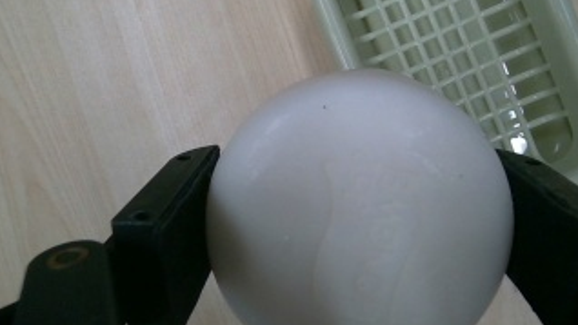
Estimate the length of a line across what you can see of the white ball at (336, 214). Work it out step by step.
Real span ≈ 6.2 cm
Edge pixels: (208, 214), (511, 214)
Span in the image = 511 − 208 = 303 px
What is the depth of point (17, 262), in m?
0.20
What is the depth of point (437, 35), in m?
0.16
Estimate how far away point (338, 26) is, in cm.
14.7
